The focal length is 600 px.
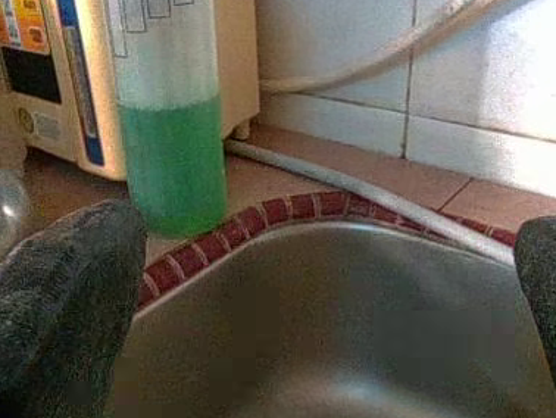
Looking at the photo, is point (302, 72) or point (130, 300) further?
point (302, 72)

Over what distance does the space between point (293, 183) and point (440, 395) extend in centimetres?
17.2

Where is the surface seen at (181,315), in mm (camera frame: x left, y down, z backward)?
(55, 60, -340)

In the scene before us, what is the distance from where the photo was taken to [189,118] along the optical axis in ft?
1.065

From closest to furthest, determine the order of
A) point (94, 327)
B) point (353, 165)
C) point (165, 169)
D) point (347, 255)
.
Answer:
point (94, 327) < point (165, 169) < point (347, 255) < point (353, 165)

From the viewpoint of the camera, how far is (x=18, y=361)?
61 mm

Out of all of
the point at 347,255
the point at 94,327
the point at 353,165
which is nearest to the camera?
the point at 94,327

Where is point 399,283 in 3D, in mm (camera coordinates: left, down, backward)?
(-77, 47, -380)

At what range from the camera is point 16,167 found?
0.419 metres

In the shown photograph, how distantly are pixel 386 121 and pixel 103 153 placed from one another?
0.207m

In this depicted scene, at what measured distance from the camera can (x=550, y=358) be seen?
0.303 feet

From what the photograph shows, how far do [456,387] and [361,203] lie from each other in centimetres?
13.3

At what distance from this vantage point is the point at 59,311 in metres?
0.069

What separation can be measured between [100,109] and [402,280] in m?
0.215

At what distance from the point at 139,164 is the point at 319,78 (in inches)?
7.20

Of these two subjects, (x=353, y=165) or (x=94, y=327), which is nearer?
(x=94, y=327)

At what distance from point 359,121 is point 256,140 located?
0.279ft

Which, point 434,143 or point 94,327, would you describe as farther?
point 434,143

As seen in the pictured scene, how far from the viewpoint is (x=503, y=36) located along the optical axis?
368 millimetres

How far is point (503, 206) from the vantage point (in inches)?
15.03

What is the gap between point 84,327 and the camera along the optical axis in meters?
0.074

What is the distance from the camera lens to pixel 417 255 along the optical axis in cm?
36.6

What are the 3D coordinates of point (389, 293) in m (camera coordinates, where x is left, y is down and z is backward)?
(-0.072, 0.054, -0.386)
